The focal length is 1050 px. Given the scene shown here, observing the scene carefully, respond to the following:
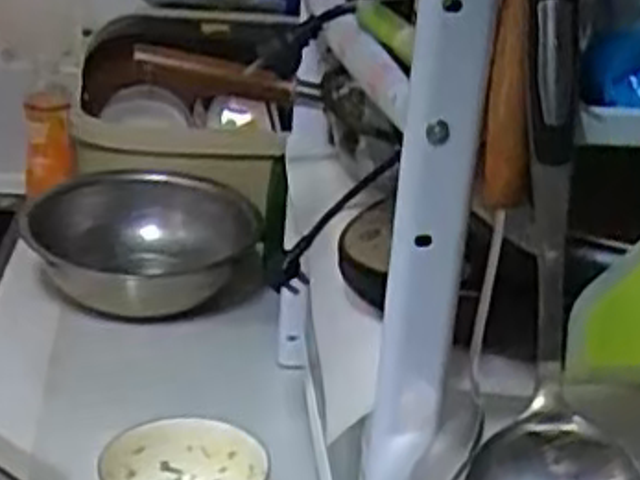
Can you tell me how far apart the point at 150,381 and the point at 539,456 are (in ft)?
2.420

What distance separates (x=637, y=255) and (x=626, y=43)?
0.116m

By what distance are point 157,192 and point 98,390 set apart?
0.874 ft

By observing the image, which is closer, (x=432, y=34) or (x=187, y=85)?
(x=432, y=34)

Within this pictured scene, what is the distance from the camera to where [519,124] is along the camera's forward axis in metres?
0.526

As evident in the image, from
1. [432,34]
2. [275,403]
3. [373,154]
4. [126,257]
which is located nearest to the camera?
[432,34]

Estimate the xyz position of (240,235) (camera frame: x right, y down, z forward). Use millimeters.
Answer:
(-101, -6, 1343)

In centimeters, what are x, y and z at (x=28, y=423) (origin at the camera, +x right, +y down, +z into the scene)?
(-33.2, 20.9, 120.8)

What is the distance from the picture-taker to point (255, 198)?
4.485 feet

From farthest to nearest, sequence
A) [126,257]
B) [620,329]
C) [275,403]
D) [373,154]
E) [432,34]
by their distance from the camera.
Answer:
[126,257] → [275,403] → [373,154] → [620,329] → [432,34]

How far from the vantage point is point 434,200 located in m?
0.545

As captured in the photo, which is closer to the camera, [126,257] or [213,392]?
[213,392]

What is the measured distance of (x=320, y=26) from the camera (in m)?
0.778

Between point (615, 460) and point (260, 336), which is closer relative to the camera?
point (615, 460)

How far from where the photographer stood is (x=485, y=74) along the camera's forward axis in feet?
1.715

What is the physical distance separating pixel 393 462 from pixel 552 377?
10.4cm

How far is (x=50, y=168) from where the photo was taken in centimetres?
150.5

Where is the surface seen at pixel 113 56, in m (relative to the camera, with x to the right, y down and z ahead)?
(-0.271, -0.241, 1.393)

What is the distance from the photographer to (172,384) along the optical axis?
3.997 feet

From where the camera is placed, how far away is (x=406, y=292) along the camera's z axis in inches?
22.12

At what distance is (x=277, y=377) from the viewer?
1.165m

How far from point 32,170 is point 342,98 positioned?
71.6 cm

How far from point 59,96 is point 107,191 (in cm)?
18.2
